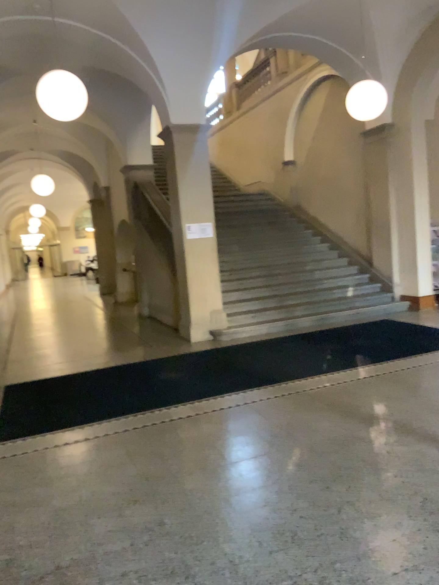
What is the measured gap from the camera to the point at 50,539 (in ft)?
8.71

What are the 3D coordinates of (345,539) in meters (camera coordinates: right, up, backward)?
(0.64, -1.28, -2.46)

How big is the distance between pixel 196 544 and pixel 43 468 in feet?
5.04

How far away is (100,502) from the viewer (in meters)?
3.00

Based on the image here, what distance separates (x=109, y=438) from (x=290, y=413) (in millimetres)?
1535

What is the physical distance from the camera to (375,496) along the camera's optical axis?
2.82 metres

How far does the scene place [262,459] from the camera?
340cm

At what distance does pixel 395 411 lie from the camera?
159 inches

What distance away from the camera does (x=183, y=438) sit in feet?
12.7

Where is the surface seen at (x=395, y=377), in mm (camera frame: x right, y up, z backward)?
(1770, -910, -4883)

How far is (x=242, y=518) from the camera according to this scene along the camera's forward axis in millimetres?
2715

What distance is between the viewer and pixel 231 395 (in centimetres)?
484

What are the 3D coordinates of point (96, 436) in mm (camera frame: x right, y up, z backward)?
(-1017, -1250, -4059)

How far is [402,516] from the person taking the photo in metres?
2.61
